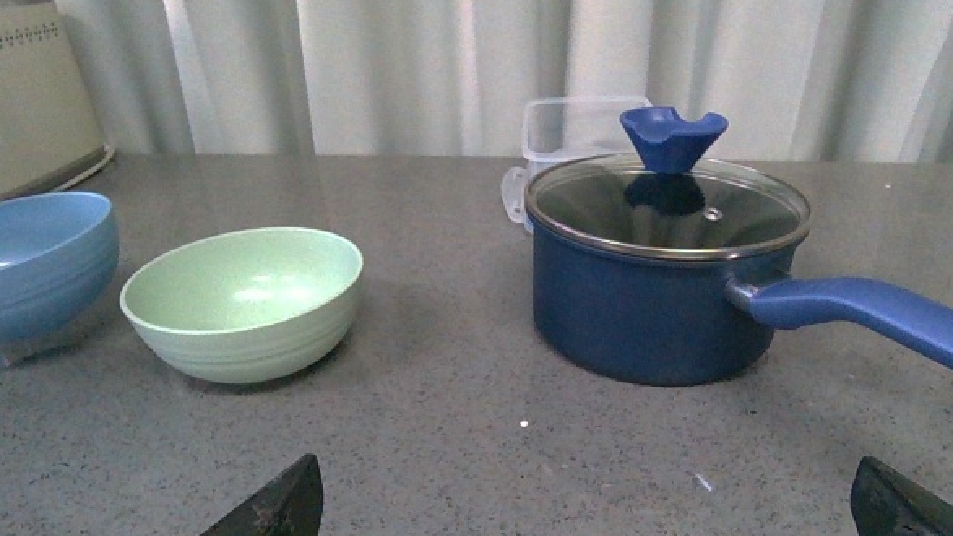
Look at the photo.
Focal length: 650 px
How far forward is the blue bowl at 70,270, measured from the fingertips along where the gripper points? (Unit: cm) Approx. 26.0cm
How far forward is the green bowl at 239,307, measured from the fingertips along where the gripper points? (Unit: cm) Approx. 30.4cm
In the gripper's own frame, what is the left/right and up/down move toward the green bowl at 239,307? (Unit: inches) Left: 7.8in / down: 5.3in
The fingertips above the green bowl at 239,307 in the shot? No
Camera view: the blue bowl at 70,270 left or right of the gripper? Left
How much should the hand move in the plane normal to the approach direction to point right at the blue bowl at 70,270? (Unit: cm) Left: 26.8cm / down: 8.6cm
